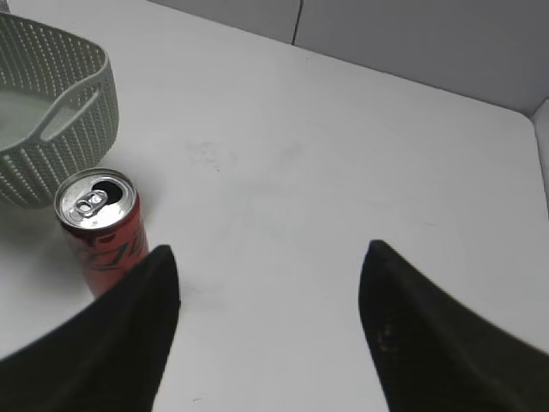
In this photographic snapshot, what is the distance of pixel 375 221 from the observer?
481mm

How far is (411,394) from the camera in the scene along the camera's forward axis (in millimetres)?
89

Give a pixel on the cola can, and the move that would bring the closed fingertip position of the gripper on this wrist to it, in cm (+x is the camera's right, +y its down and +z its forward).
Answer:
(101, 227), offset (-10.9, -0.2, 14.7)

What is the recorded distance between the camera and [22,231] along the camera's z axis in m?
0.419

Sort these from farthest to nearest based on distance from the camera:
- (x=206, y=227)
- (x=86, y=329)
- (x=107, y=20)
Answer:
(x=107, y=20), (x=206, y=227), (x=86, y=329)

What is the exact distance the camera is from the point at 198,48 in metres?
0.700

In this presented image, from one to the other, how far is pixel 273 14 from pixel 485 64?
35.4 centimetres

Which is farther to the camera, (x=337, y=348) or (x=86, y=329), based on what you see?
(x=337, y=348)

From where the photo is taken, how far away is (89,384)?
0.206ft

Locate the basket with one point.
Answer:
(60, 128)

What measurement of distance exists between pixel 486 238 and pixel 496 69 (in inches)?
12.49

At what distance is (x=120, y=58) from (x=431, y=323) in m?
0.670

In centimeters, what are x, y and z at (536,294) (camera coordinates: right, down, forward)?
(26.8, 10.8, 43.7)

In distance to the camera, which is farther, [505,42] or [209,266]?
[505,42]

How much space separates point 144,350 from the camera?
91 millimetres

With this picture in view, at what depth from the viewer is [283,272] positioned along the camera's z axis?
1.369ft

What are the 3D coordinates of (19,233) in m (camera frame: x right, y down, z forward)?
(-0.252, 0.042, 0.417)

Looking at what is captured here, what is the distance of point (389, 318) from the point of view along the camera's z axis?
10.0cm

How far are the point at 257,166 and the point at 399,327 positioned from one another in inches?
17.13
